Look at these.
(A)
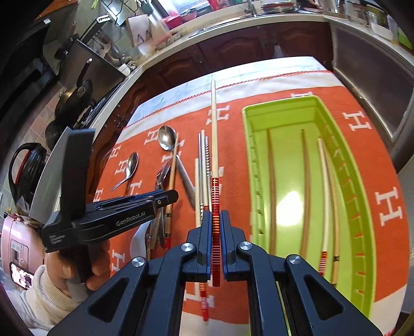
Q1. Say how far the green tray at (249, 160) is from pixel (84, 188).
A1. approx 6.5 in

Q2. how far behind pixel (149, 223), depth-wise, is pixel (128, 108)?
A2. About 15.6 in.

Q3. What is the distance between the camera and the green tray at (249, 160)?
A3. The camera is 6.4 in from the green tray at (249, 160).

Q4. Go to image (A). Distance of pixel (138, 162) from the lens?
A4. Estimated at 13.2 in.

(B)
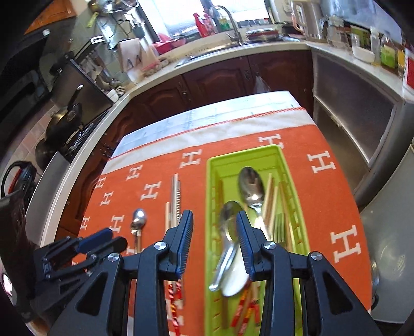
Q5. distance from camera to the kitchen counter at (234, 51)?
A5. Looks like 24.4 in.

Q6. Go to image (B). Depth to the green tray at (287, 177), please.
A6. That's 8.0 in.

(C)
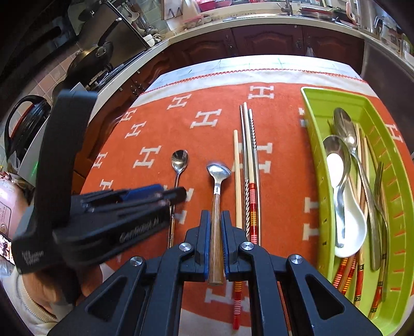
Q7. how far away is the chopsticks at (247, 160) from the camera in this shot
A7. About 7.2 in.

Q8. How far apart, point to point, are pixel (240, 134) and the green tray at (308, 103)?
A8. I'd say 4.0 in.

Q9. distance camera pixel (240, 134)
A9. Estimated at 8.3 in.

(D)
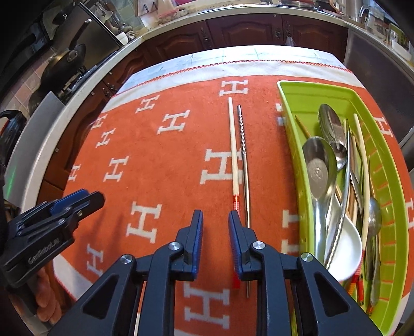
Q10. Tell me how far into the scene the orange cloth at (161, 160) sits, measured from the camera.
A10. I'd say 7.8 in.

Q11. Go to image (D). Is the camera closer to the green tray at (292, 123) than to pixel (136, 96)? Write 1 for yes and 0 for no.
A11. 1

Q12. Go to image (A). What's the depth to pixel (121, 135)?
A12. Somewhere near 18.4 in.

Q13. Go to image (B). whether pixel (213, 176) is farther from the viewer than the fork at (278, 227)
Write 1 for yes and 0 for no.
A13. 1

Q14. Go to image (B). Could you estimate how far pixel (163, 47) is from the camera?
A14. Looks like 37.9 in.

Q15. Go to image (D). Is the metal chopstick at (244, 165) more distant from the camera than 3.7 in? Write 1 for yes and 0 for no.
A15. 1

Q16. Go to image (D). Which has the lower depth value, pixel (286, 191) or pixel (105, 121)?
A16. Pretty sure it's pixel (286, 191).

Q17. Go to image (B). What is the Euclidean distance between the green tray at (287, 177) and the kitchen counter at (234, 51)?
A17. Close to 30.2 in.

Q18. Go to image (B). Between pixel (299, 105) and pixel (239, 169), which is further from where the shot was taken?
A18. Pixel (299, 105) is the farther one.

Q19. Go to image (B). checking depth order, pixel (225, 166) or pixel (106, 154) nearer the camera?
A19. I'd say pixel (225, 166).

